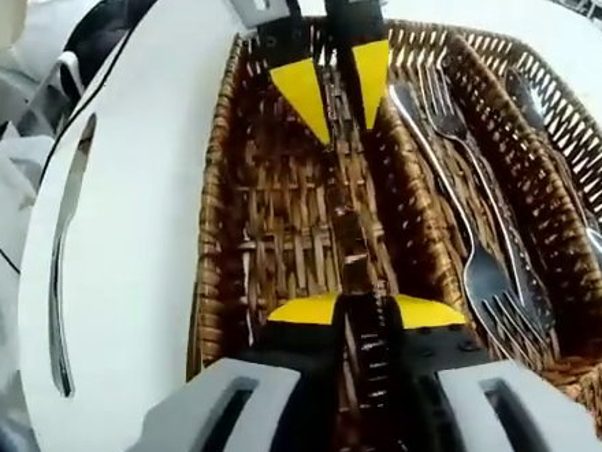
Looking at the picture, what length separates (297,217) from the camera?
0.15 meters

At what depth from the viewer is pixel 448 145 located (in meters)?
0.17

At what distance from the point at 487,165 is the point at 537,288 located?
8.7 centimetres

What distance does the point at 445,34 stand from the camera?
0.550 feet

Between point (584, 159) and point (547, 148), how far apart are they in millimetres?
34

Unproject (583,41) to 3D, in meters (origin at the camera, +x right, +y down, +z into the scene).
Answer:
(0.590, -0.368, 0.290)

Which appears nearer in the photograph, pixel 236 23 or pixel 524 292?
pixel 524 292

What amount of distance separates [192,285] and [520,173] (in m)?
0.19

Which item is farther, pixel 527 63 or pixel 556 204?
pixel 527 63

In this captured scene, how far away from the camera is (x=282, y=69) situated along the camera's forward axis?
0.370ft

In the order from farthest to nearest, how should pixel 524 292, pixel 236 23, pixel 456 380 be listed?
pixel 236 23, pixel 524 292, pixel 456 380

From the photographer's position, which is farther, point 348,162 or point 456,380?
point 348,162

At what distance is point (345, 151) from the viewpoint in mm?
169

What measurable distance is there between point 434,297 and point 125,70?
33.0 centimetres

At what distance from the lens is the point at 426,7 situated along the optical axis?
28.0cm

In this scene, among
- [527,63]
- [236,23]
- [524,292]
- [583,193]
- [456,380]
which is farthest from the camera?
[236,23]

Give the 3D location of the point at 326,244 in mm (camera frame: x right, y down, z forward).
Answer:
(12, 9, 144)

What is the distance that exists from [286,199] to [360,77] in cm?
7.4

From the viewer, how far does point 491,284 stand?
121 mm

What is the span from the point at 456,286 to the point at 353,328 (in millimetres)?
50

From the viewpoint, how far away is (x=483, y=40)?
6.58 inches

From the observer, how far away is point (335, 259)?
141 millimetres

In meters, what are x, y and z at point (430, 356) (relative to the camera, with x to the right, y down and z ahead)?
(0.033, 0.038, 0.069)
